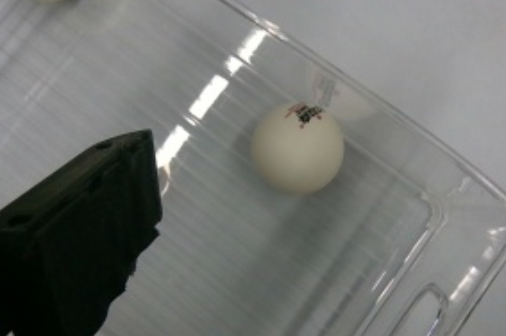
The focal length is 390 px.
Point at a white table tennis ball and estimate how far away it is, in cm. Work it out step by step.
Pixel: (297, 142)
Endpoints: (253, 148), (342, 148)
Size in the image = 342 - 253 = 89 px
Real size ≈ 4.0 cm
Distance = focal length × real size / size in the image = 390 × 4.0 / 89 = 17.5 cm
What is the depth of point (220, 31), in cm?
20.3
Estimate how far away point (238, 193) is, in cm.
19.3
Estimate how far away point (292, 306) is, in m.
0.187
